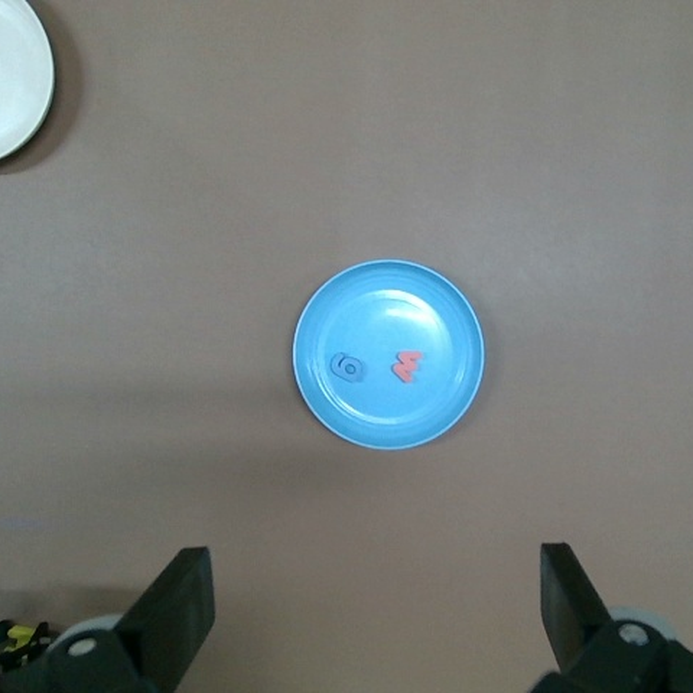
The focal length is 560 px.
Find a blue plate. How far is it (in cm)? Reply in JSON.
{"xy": [387, 345], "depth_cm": 59.3}
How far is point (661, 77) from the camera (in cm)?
58.6
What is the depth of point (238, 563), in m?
0.61
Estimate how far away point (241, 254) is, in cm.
59.2
